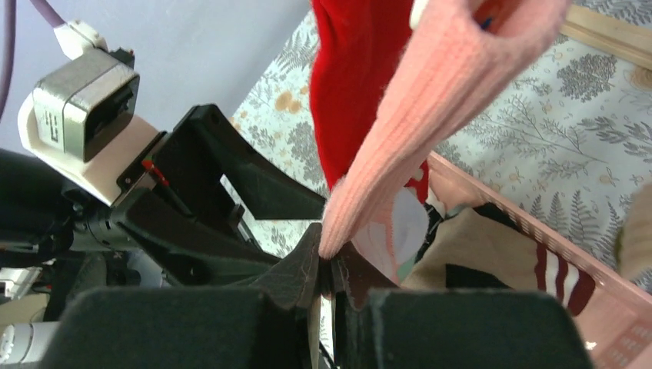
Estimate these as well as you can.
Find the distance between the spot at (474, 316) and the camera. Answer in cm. 3.2 centimetres.
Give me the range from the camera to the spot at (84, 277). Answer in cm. Maybe 77.0 centimetres.
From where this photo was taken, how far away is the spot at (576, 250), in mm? Depth: 286 millimetres.
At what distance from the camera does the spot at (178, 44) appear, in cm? About 66.9 centimetres.
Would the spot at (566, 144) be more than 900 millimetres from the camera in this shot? No.
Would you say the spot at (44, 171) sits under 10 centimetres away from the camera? No.
